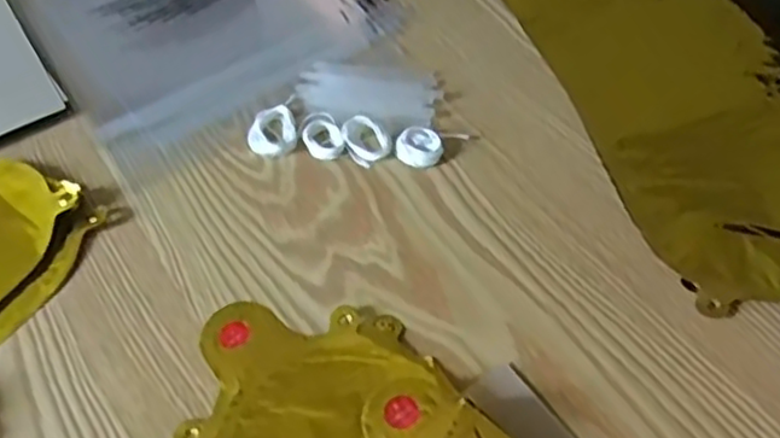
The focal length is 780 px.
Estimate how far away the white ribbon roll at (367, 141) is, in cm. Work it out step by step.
Edges: (354, 115), (377, 161)
Real size ≈ 3.1 cm
Size in pixels = √((377 - 354)² + (161 - 115)²) = 51 px
Depth = focal length · real size / size in pixels = 780 · 3.1 / 51 = 47.4 cm
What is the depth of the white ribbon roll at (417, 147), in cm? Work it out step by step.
Edges: (395, 147), (444, 147)
Real size ≈ 2.9 cm
Size in pixels = 444 - 395 = 49 px
Depth = focal length · real size / size in pixels = 780 · 2.9 / 49 = 46.2 cm
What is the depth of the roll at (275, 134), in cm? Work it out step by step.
Edges: (274, 106), (274, 157)
Real size ≈ 3.2 cm
Size in pixels = 157 - 106 = 51 px
Depth = focal length · real size / size in pixels = 780 · 3.2 / 51 = 48.9 cm
